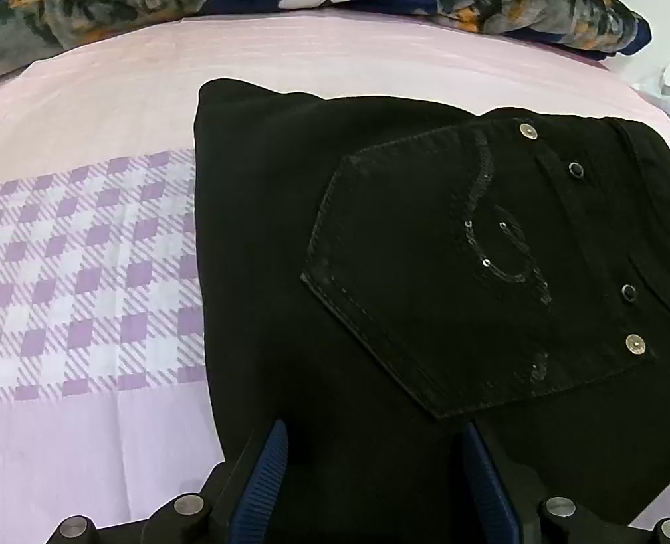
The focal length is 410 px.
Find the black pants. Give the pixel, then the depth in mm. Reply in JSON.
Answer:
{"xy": [425, 295], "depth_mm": 138}

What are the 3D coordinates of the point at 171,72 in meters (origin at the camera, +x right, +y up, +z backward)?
(-0.126, 0.155, -0.268)

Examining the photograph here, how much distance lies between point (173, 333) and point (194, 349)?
12 millimetres

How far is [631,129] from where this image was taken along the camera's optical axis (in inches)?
6.79

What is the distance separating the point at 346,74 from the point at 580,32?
397 mm

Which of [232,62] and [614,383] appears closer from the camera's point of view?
[614,383]

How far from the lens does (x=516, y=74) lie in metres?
0.356

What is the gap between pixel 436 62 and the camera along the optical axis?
331mm

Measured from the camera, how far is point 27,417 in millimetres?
120

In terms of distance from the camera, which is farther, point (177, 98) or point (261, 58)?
point (261, 58)

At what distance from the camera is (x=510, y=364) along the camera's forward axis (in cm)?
12.6

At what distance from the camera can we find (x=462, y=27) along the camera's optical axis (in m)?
0.411

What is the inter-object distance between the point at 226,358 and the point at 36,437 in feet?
0.286

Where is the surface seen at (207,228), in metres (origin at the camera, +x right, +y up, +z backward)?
(-0.053, 0.019, -0.163)

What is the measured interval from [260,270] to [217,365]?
0.038 metres

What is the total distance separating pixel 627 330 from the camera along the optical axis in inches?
5.33

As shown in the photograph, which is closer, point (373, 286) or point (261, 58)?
point (373, 286)

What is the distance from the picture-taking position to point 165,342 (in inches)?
5.90
